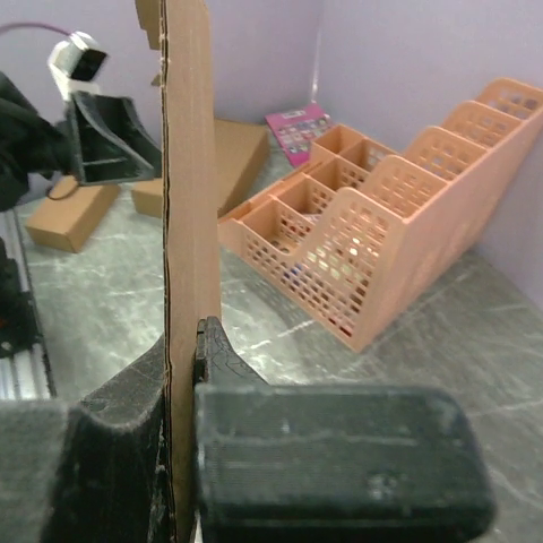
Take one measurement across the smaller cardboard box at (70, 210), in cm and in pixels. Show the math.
True size ~ 10.5 cm
Edges: (50, 196), (95, 227)
Apparent size = sqrt((95 - 50)**2 + (227 - 196)**2) = 55 px
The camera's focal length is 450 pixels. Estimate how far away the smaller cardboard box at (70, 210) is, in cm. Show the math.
Distance = focal length * true size / apparent size = 450 * 10.5 / 55 = 85.9 cm
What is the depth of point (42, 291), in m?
0.765
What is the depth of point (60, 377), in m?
0.661
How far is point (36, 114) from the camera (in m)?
0.502
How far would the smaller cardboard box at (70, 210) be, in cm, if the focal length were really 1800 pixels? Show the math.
Distance = focal length * true size / apparent size = 1800 * 10.5 / 55 = 343.6 cm
